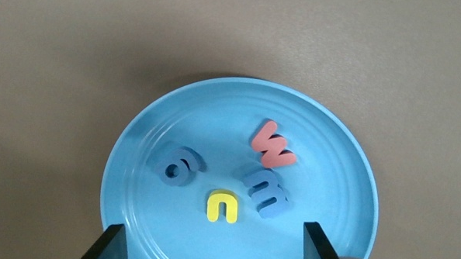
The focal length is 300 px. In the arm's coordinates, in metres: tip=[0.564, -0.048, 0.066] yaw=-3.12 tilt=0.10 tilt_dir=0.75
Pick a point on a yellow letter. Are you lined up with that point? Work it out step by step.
Yellow letter: at (219, 197)
Where the gripper would land: (226, 180)
Gap right in the image ≈ -0.005 m
Gap up in the image ≈ -0.011 m
Image right, in the arm's axes = (cos(yaw), sin(yaw)) = (cos(-3.12), sin(-3.12)) = (-1.000, -0.022)
Image up, in the arm's axes = (-sin(yaw), cos(yaw)) = (0.022, -1.000)
Move = gap right × image right + gap up × image up = -0.005 × (-1.000, -0.022) + (-0.011) × (0.022, -1.000) = (0.005, 0.011) m
Target = tip + move = (0.564, -0.048) + (0.005, 0.011) = (0.569, -0.037) m
Length of the move = √(0.005² + 0.011²) = 0.012 m
Lined up (within 0.02 m)? 0.012 < 0.02, so yes
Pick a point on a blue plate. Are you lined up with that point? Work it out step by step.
Blue plate: at (185, 257)
Where the gripper would land: (226, 180)
Gap right in the image ≈ -0.033 m
Gap up in the image ≈ -0.065 m
Image right, in the arm's axes = (cos(yaw), sin(yaw)) = (cos(-3.12), sin(-3.12)) = (-1.000, -0.022)
Image up, in the arm's axes = (-sin(yaw), cos(yaw)) = (0.022, -1.000)
Move = gap right × image right + gap up × image up = -0.033 × (-1.000, -0.022) + (-0.065) × (0.022, -1.000) = (0.032, 0.066) m
Target = tip + move = (0.564, -0.048) + (0.032, 0.066) = (0.596, 0.018) m
Length of the move = √(0.032² + 0.066²) = 0.073 m
Lined up (within 0.02 m)? 0.073 ≥ 0.02, so no
